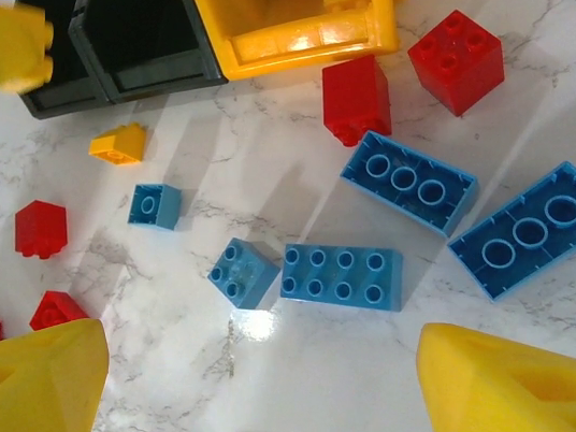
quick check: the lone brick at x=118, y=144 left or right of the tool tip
Left, I think.

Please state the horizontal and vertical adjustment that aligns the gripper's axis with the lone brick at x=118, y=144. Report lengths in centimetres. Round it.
Go 12 cm left and 5 cm down.

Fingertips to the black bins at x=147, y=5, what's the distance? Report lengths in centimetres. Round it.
About 37 cm from the black bins at x=147, y=5.

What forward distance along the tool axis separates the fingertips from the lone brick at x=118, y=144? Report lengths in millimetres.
Around 258 mm to go.

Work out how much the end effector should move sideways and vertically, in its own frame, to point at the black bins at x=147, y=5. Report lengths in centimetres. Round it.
Move the gripper 11 cm left and 6 cm up.

